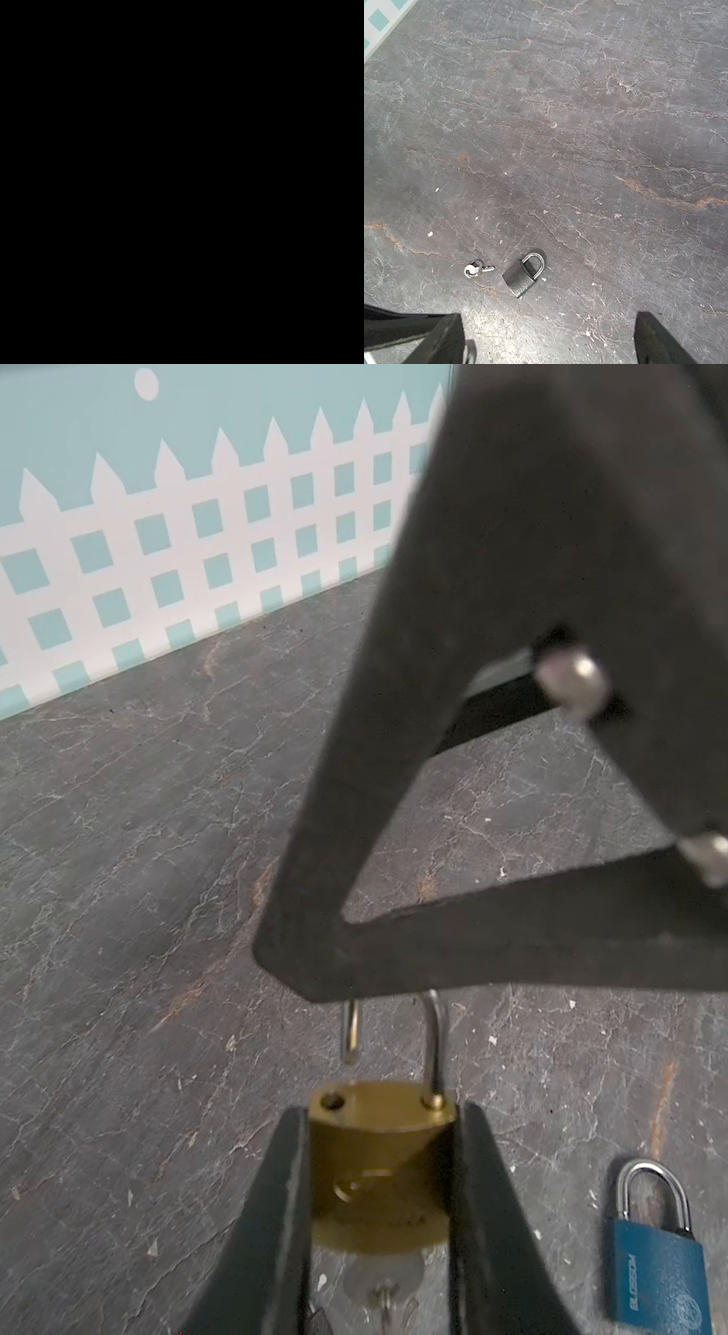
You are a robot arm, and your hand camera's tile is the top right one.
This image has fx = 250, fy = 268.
Q: I need the width of the dark padlock located at (x=522, y=276). Measure in inches. Leave out the unit.
A: 1.3
